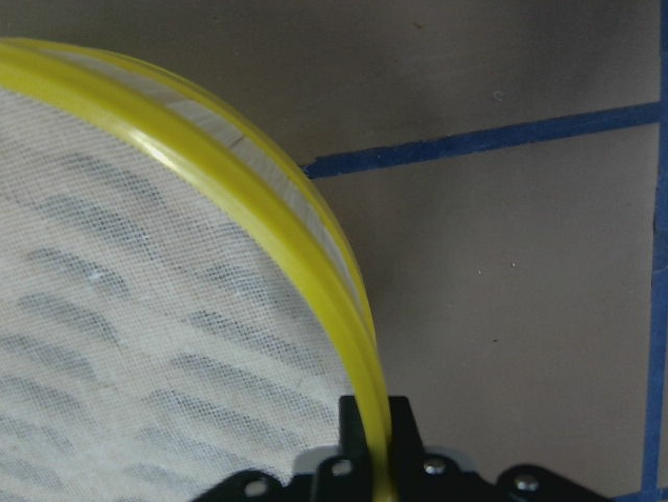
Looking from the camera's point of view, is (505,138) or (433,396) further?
(433,396)

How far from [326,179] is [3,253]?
13.5 cm

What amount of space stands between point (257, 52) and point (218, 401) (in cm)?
14.9

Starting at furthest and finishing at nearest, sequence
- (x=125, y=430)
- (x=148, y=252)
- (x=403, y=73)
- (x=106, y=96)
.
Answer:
(x=403, y=73) → (x=125, y=430) → (x=148, y=252) → (x=106, y=96)

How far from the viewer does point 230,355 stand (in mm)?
155

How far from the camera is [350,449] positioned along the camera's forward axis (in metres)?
0.124

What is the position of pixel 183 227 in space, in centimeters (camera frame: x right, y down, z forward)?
(-4.3, -0.7, 14.0)

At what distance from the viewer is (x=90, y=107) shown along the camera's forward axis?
9.8 cm

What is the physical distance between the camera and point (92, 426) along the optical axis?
16.6 centimetres

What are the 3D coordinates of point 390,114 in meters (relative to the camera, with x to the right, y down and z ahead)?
(0.026, -0.064, 0.228)

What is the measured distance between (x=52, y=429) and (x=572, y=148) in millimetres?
250

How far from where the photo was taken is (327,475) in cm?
11.1

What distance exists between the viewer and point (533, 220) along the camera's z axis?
248mm

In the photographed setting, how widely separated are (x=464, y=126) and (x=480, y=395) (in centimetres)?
14.9

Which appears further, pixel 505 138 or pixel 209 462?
pixel 505 138

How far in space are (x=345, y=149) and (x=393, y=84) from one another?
3.7 cm

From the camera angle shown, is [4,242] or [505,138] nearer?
[4,242]

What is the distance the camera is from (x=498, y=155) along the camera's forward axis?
23.6cm

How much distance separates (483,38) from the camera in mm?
220

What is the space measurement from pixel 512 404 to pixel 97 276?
0.233m

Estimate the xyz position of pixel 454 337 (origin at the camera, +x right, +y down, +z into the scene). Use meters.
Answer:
(0.066, 0.047, 0.265)

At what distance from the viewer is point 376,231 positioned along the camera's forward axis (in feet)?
0.803

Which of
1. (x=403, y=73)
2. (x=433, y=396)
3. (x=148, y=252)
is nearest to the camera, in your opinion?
(x=148, y=252)
